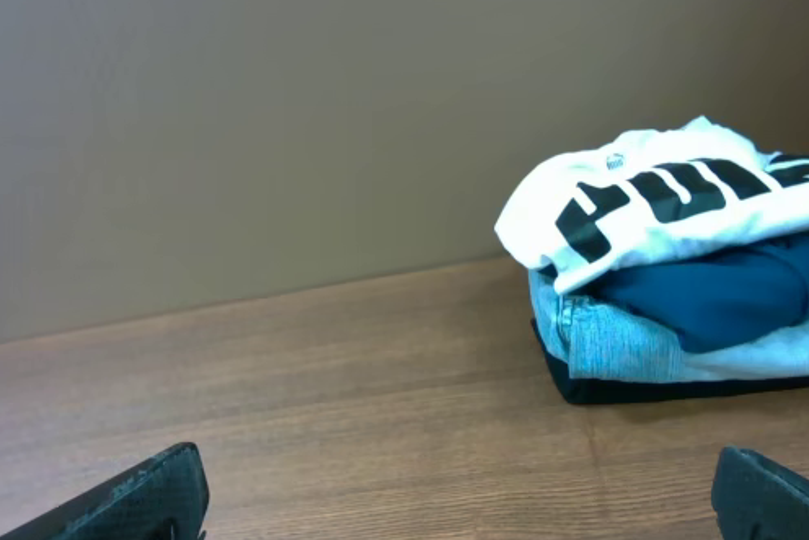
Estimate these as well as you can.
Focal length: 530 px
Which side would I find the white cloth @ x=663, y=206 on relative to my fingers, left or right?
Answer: To bring the tool in line with the white cloth @ x=663, y=206, nudge it right.
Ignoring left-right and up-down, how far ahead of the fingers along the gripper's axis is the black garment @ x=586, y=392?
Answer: To be level with the black garment @ x=586, y=392, the gripper must still advance 23.2 centimetres.
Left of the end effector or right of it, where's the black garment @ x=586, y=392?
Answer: With respect to the fingers, the black garment @ x=586, y=392 is located on the right.
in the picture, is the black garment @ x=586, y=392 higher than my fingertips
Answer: Yes.
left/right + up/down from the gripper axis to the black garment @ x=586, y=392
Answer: To line the gripper up with the black garment @ x=586, y=392 in its own frame, it should move 7.9 centimetres to the right and 15.6 centimetres down.
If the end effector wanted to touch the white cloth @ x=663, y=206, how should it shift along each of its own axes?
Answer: Using the gripper's own axes, the move from the fingertips to the white cloth @ x=663, y=206 is 12.2 centimetres to the right, 2.9 centimetres down and 25.8 centimetres forward.
